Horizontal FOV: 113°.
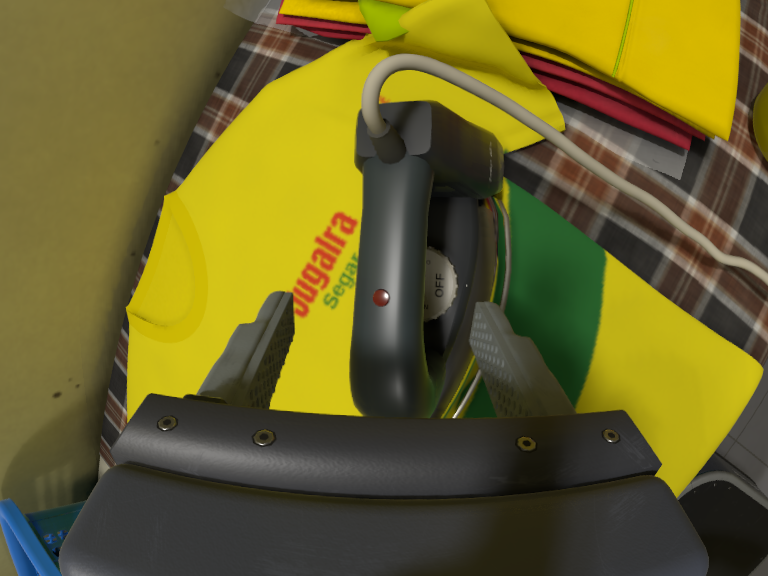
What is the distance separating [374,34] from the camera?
248 millimetres

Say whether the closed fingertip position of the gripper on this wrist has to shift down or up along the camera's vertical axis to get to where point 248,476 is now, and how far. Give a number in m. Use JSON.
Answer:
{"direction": "down", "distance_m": 0.019}

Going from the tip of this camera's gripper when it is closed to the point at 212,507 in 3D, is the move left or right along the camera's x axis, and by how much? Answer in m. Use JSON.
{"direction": "left", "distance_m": 0.027}

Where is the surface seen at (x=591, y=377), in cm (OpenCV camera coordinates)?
(15.1, 6.5, 25.0)

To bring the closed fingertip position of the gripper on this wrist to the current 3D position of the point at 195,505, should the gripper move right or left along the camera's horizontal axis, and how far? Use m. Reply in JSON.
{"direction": "left", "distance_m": 0.030}

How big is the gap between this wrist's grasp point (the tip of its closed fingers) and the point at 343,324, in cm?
15.3

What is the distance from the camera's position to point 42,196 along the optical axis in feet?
0.859

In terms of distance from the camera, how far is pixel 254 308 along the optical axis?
1.116 feet

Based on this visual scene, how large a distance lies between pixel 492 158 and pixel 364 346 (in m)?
0.137

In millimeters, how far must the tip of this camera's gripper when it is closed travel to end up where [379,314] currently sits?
5

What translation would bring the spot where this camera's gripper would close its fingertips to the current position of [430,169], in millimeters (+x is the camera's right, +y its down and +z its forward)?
(21, -67, 8)

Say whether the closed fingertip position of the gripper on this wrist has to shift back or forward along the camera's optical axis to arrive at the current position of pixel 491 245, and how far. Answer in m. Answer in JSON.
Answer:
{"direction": "forward", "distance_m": 0.074}

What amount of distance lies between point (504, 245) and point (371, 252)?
0.391 feet

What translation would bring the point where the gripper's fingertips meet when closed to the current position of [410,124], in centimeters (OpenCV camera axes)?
(1.2, -8.7, 0.2)

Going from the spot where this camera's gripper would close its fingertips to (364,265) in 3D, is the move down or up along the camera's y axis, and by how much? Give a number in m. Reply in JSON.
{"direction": "up", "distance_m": 0.022}

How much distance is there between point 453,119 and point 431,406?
0.145m

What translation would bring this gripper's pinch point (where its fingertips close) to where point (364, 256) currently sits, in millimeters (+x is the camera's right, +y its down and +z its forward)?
(-9, -26, 8)

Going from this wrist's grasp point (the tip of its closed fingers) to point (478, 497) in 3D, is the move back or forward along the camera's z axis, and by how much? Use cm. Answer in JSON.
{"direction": "back", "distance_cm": 10.4}

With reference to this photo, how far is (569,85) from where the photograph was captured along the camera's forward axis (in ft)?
0.752

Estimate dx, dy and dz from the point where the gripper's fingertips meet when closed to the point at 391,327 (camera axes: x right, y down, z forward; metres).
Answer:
(0.003, 0.004, 0.003)
